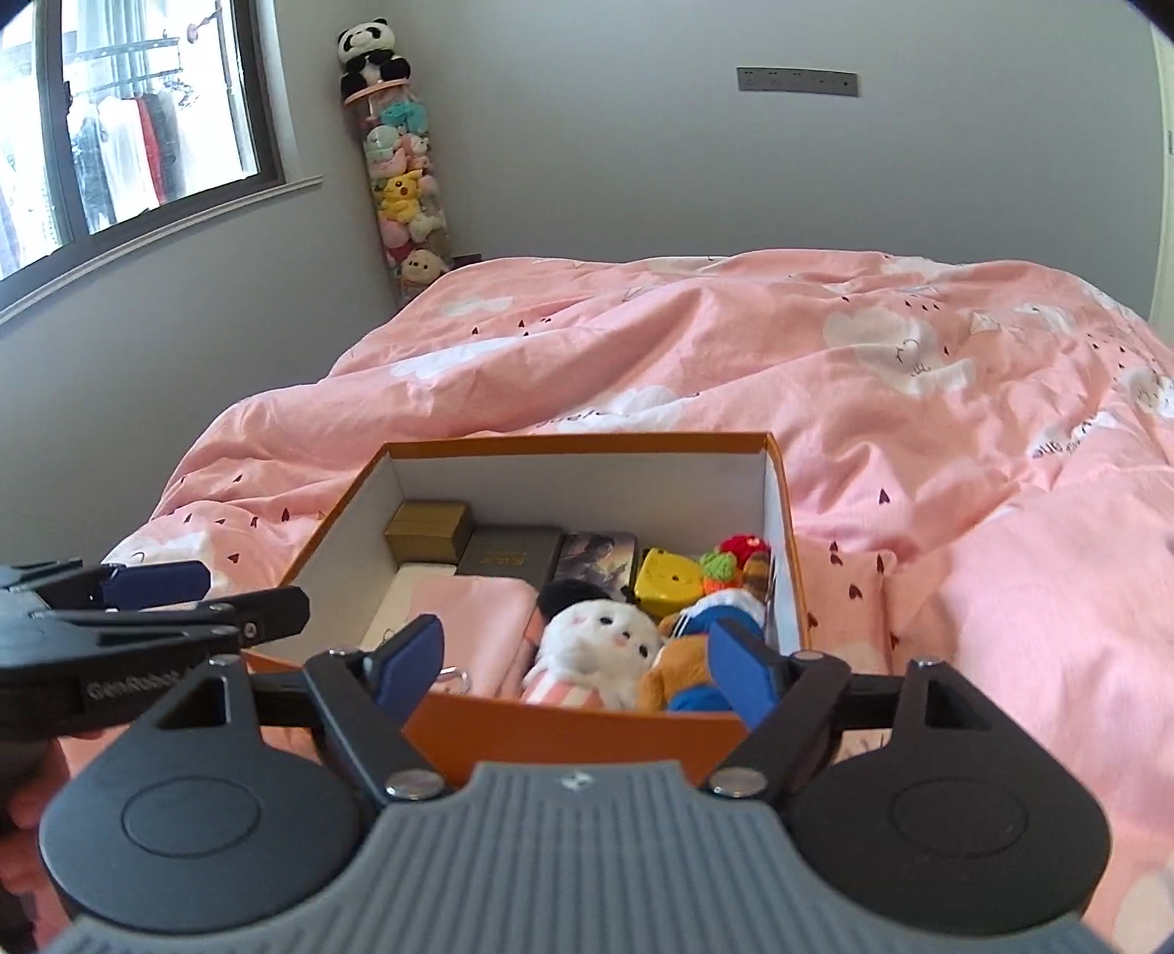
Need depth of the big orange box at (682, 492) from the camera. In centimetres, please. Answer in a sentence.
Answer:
The big orange box at (682, 492) appears at a camera distance of 39.4 centimetres.
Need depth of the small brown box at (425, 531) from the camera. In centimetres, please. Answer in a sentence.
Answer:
The small brown box at (425, 531) appears at a camera distance of 40.9 centimetres.
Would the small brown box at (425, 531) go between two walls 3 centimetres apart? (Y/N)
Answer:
N
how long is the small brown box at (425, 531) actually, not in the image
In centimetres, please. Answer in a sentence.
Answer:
Taking its longest dimension, the small brown box at (425, 531) measures about 6.9 centimetres.
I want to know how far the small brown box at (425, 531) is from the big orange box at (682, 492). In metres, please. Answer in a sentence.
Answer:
The segment joining the small brown box at (425, 531) and the big orange box at (682, 492) has a length of 0.195 metres.
